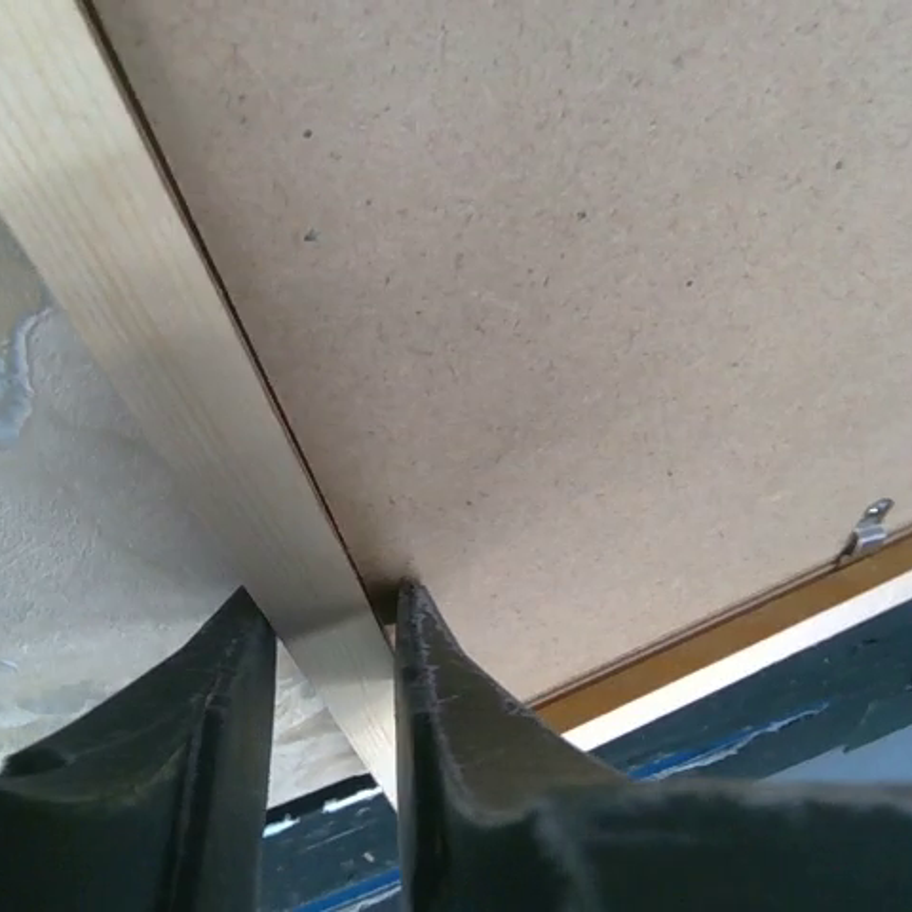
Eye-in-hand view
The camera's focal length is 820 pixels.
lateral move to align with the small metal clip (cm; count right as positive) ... 12
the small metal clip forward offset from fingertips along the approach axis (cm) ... 3
